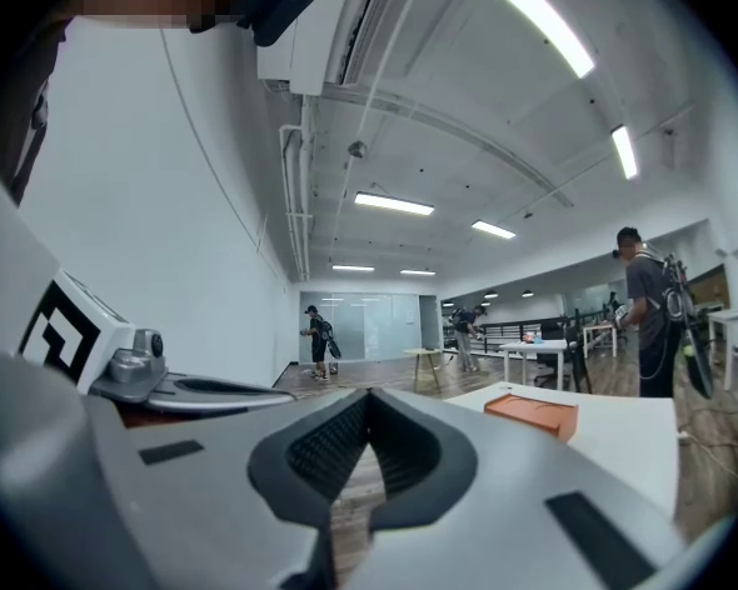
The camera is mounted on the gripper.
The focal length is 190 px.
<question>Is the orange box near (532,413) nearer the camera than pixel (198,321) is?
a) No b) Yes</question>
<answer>b</answer>
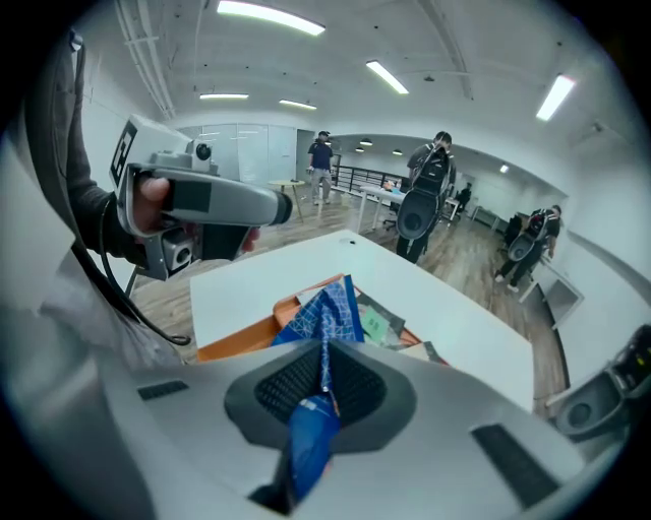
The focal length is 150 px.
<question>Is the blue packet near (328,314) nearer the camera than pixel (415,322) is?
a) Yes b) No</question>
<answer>a</answer>
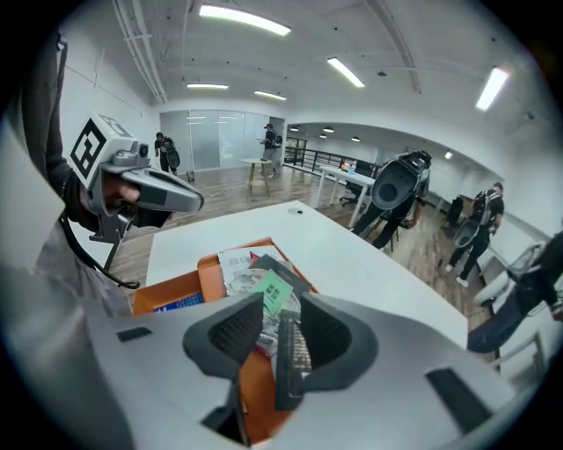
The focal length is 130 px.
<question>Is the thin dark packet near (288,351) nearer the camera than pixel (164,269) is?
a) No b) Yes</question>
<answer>b</answer>
